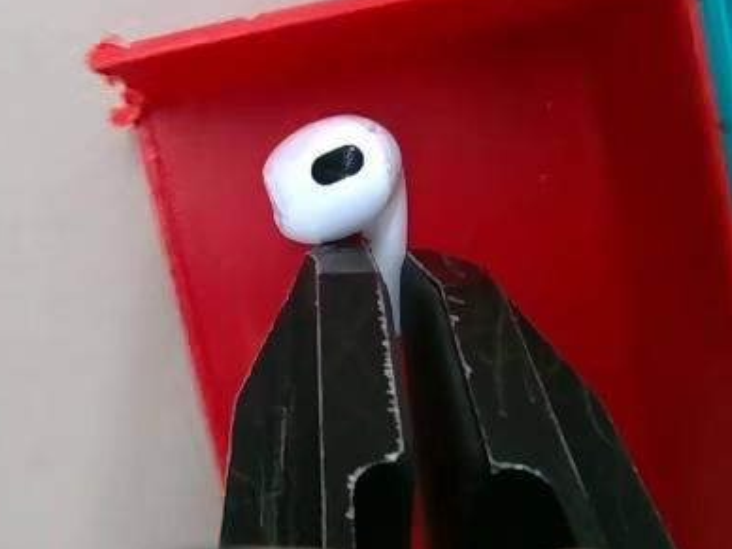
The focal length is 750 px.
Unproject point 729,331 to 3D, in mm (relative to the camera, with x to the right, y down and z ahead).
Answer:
(44, 7, 92)

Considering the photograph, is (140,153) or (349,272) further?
(140,153)

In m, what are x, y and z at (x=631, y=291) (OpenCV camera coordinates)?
(0.041, 0.003, 0.117)

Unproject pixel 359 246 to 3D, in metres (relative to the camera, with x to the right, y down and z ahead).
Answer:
(-0.001, -0.003, 0.090)

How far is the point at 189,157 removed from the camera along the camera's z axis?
11.1 centimetres

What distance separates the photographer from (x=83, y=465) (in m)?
0.116

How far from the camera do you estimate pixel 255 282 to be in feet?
0.372

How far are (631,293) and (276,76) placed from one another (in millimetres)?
63

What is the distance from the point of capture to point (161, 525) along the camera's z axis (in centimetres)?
11.9

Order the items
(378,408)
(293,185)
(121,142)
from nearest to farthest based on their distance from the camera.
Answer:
(378,408) < (293,185) < (121,142)

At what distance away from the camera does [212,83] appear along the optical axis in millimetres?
106

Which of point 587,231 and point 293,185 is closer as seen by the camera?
point 293,185

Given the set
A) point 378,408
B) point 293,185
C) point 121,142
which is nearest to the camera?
point 378,408

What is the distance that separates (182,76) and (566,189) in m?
0.060

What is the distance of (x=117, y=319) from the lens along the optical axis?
114mm

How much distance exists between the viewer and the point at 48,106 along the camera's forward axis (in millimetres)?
109

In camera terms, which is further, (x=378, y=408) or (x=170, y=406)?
(x=170, y=406)

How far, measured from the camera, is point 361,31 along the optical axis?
9.1 cm

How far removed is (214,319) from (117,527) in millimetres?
36

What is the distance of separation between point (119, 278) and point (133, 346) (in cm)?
1.1

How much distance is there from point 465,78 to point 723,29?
0.036m

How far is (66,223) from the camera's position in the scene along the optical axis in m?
0.111

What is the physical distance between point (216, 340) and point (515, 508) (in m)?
0.062
